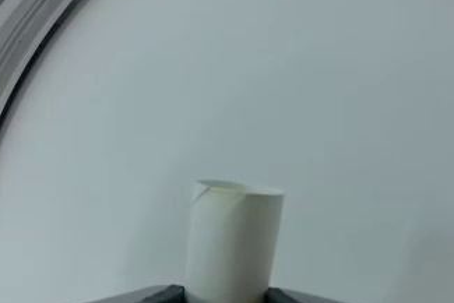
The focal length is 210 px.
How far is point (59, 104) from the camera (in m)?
0.575
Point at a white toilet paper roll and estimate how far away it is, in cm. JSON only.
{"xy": [233, 219], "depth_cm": 7.2}
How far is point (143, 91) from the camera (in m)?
0.399
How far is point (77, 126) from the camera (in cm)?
47.5
